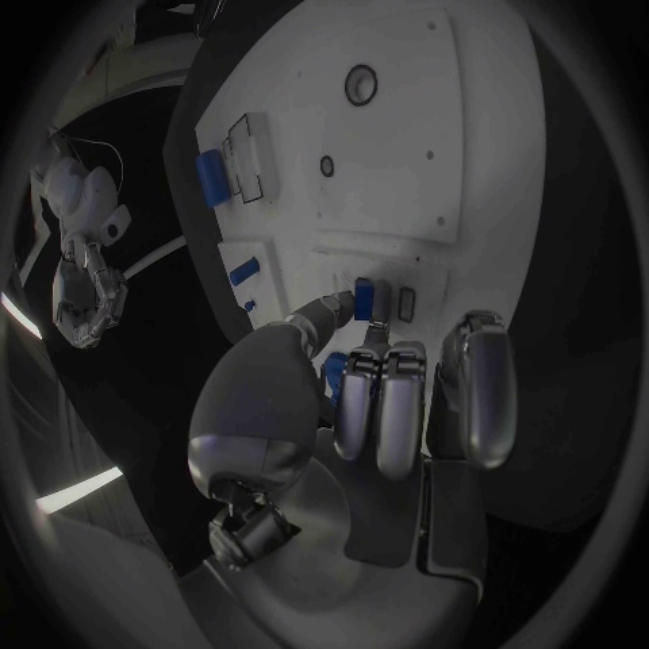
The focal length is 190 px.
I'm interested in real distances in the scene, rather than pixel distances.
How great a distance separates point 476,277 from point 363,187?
8.7 cm

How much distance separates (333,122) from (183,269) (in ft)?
3.951

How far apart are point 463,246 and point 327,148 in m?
0.102

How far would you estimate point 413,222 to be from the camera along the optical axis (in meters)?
0.096

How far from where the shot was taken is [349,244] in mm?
140

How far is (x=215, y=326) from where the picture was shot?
1036 millimetres

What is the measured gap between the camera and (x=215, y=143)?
0.547 ft

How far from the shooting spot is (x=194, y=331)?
941 millimetres

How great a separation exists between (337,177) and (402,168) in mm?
45

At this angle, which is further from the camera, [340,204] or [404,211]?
[340,204]

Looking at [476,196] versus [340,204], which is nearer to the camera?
[476,196]

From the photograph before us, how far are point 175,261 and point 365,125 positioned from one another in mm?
1235

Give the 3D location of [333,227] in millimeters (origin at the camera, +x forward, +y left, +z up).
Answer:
(133, -4, 61)

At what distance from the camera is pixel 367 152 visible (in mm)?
90

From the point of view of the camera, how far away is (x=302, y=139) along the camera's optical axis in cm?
10.9

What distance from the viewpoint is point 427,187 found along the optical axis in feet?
0.266

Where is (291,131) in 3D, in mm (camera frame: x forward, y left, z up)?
(115, 30, 128)

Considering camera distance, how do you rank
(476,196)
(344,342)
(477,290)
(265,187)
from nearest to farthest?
(476,196), (477,290), (265,187), (344,342)

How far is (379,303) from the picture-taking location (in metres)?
0.135

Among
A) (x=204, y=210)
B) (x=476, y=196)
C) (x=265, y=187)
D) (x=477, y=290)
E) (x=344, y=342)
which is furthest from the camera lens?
(x=204, y=210)

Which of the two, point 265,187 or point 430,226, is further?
point 265,187

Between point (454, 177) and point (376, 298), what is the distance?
0.280 ft

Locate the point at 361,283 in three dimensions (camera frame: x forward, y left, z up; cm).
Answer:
(13.4, -2.5, 2.6)
